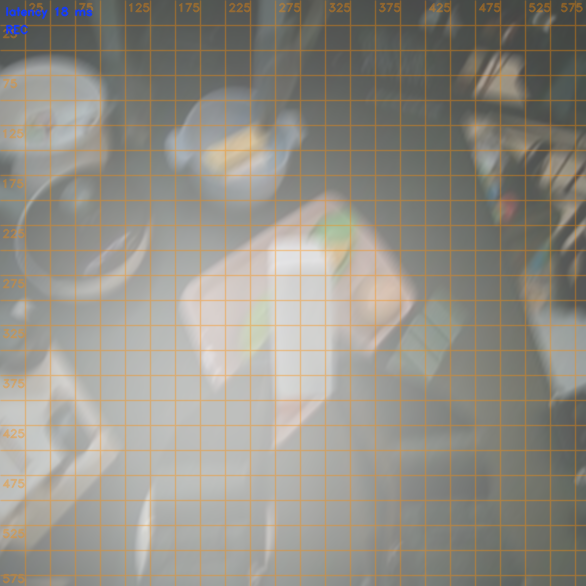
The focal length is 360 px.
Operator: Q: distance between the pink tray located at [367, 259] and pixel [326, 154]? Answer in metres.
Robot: 0.148 metres
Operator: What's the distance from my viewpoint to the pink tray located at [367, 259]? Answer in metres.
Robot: 0.429 metres
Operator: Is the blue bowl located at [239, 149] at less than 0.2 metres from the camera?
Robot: no
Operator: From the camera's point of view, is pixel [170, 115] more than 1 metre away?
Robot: no
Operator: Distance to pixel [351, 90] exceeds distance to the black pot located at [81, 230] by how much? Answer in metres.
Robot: 0.249 metres
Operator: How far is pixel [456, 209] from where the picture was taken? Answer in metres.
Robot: 0.505 metres
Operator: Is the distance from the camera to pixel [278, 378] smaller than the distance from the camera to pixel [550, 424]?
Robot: yes
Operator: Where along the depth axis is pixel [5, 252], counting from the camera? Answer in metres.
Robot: 0.368 metres
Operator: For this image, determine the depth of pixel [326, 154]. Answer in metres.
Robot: 0.508 metres
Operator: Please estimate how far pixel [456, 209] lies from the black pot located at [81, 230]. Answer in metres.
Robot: 0.465 metres
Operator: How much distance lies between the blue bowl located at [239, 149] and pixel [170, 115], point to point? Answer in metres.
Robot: 0.128 metres
